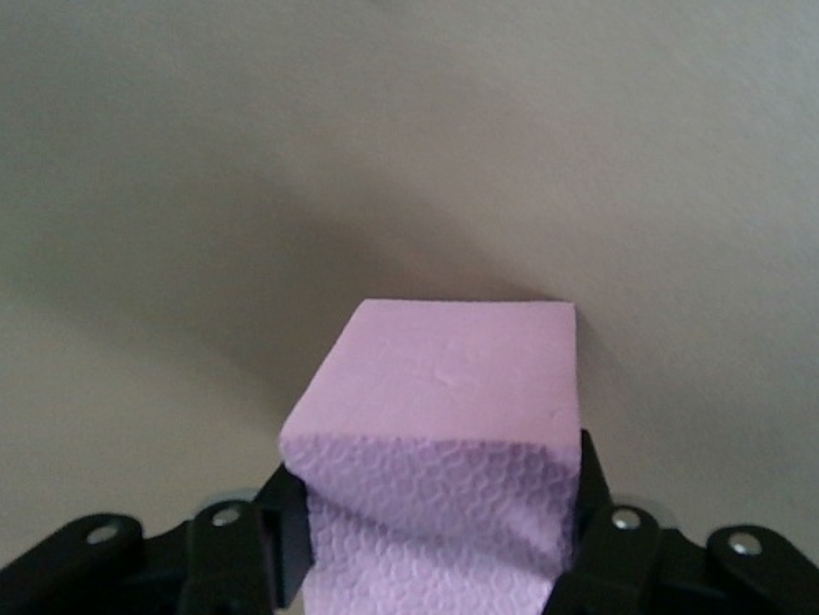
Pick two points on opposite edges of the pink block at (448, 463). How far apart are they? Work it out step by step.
Real size ≈ 5.6 cm
Opposite edges: (285, 463), (579, 463)
Apparent size = 579 − 285 = 294 px
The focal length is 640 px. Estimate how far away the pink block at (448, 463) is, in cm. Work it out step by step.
Depth = focal length × real size / apparent size = 640 × 5.6 / 294 = 12.2 cm
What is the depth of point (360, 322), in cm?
16.2
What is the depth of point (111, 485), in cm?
21.4
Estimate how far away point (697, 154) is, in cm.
15.6
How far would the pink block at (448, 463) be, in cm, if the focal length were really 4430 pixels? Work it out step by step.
Depth = focal length × real size / apparent size = 4430 × 5.6 / 294 = 84.4 cm
